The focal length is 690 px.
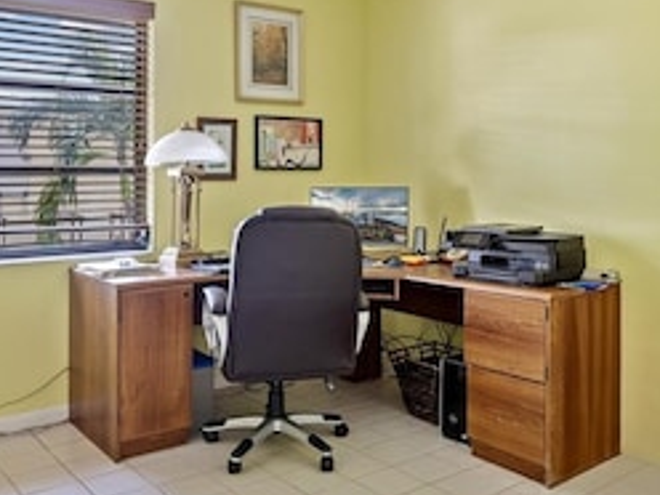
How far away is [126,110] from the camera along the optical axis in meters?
3.54

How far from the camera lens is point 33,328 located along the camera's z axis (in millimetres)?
3319

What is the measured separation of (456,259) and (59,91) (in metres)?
2.11

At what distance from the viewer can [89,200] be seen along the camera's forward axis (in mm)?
3479

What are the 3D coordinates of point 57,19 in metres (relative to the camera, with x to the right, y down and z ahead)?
(-1.32, -1.12, 3.25)

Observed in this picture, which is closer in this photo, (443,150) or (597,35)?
(597,35)

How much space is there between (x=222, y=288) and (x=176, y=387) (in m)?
0.48

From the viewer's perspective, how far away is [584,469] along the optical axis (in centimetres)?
298

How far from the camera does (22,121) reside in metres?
3.23

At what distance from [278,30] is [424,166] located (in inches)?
46.6

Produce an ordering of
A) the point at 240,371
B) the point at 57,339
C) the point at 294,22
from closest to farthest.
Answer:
the point at 240,371, the point at 57,339, the point at 294,22

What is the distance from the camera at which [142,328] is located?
3.00 meters

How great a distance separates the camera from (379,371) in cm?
427

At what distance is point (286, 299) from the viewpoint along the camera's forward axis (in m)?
2.83

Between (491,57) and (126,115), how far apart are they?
1940mm

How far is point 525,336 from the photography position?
9.28 feet

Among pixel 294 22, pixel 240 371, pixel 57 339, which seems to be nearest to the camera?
pixel 240 371

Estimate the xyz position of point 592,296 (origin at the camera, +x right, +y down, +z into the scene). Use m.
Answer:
(1.08, 0.19, 2.91)

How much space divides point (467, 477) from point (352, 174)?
2.15m

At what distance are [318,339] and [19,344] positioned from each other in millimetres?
1441

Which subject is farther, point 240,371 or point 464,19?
point 464,19

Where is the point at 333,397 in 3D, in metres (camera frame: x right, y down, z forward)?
(0.02, 0.80, 3.94)
